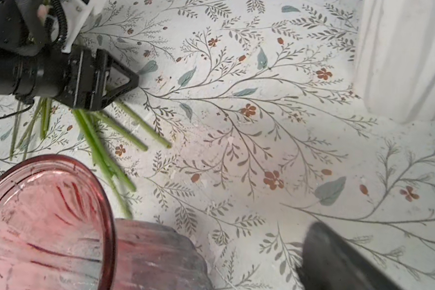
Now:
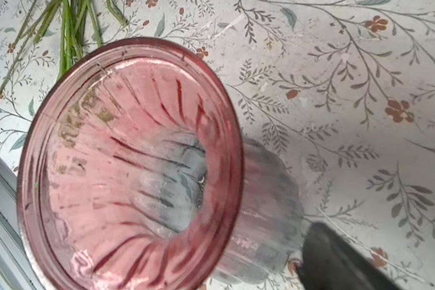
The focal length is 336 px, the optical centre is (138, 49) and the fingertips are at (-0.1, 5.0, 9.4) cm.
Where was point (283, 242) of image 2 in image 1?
out of view
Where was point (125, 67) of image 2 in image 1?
[34, 180]
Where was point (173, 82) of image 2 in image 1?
[72, 187]
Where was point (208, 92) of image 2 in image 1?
[95, 191]
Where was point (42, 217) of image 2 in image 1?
out of view
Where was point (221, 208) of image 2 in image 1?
[103, 288]
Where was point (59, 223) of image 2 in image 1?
out of view
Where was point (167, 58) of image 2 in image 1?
[65, 168]
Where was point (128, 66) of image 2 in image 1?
[37, 179]
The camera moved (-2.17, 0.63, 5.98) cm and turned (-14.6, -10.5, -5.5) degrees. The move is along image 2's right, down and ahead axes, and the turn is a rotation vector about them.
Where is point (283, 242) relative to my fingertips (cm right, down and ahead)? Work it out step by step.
Same point in image 1: out of view, so can't triangulate
Estimated depth ≈ 27.1 cm
Right of the camera ≈ 11.8 cm
Down from the camera ≈ 14.7 cm
From the fingertips = (right, down, depth) - fingertips = (11.8, 14.7, 27.1) - (-0.1, 5.0, 9.4) = (11.9, 9.7, 17.7) cm
Would closing now pinch that exact spot? no
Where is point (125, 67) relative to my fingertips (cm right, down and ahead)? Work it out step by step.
Same point in image 1: (34, 180)
Lens distortion: small
Corrected for the turn = (34, 180) rotated by (14.6, 10.5, 5.5) degrees = (96, 79)
Parallax in x = 96 - 125 = -29 px
Pixels from centre = 96 - 138 = -42 px
Depth = (focal length · move right - pixels from centre · move ahead) / parallax = (336 · (-2.17) - (-42) · 5.98) / (-29) = (-729.12 - (-251.16)) / (-29) = -477.96 / (-29) = 16.5 cm
Right of the camera = (x - centre x) · depth / focal length = (125 - 138) · 16.5 / 336 = -0.6 cm
Down from the camera = (y - centre y) · depth / focal length = (67 - 49) · 16.5 / 336 = 0.9 cm
From the fingertips = (right, down, depth) - fingertips = (-0.6, 0.9, 16.5) - (-0.1, 5.0, 9.4) = (-0.5, -4.1, 7.1) cm
Would closing now pinch that exact spot? no
